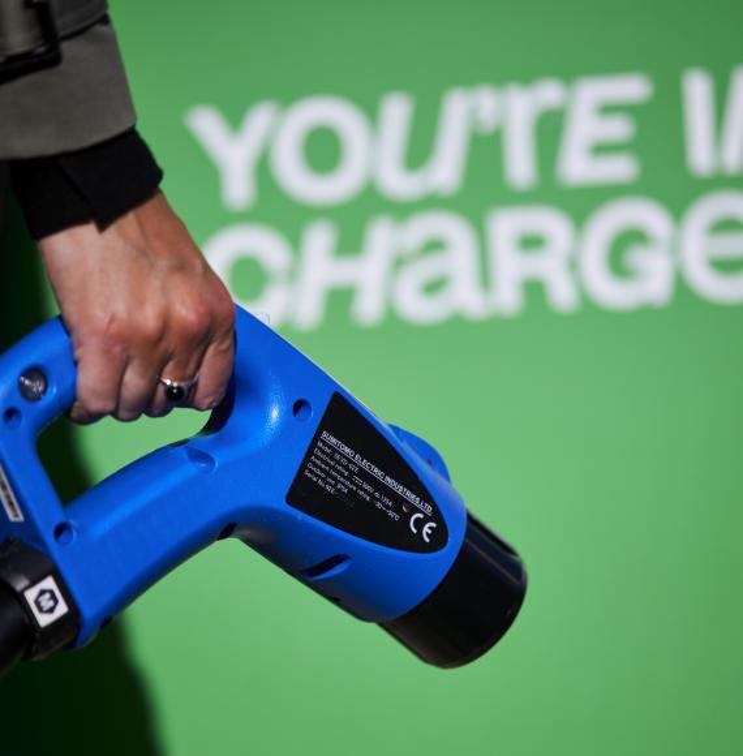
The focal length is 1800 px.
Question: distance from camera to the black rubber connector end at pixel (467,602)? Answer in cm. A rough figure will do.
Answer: 97 cm

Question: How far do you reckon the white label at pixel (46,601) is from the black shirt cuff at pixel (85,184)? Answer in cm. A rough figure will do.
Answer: 18 cm

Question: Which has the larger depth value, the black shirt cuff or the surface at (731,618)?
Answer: the surface at (731,618)

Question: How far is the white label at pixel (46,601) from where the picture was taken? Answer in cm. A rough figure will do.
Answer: 78 cm

